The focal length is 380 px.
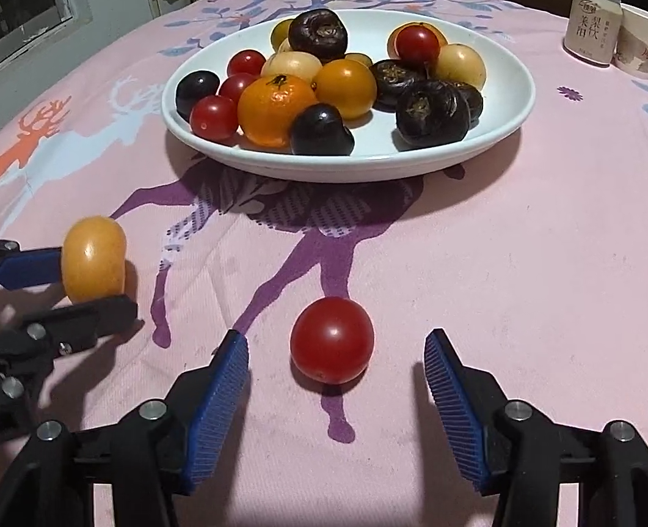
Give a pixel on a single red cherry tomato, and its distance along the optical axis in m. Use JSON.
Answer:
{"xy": [333, 340], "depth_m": 0.122}

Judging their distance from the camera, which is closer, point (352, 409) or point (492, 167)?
point (352, 409)

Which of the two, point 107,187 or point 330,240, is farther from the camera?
point 107,187

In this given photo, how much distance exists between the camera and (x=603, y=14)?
10.21 inches

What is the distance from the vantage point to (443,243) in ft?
0.559

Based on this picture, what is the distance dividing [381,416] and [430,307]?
5.0 cm

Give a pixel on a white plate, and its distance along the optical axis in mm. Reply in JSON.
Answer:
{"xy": [507, 95], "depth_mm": 212}

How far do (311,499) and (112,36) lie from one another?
62.02 inches

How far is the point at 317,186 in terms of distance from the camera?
0.199m

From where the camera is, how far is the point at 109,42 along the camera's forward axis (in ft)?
3.563

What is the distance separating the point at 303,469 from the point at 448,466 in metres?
0.050

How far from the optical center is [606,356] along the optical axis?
12.4cm

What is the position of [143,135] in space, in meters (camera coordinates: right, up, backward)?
(-0.141, 0.097, -0.255)

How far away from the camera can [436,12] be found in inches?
15.45

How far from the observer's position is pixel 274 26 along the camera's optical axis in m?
0.302

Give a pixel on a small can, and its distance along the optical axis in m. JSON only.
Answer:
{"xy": [595, 24], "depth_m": 0.273}

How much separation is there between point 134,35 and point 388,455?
58.4 cm

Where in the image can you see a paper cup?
(641, 40)

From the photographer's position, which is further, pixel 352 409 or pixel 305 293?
pixel 305 293

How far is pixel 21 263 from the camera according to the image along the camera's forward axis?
0.133m

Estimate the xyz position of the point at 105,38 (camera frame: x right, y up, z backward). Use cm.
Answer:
(-84.3, 83.2, -105.7)
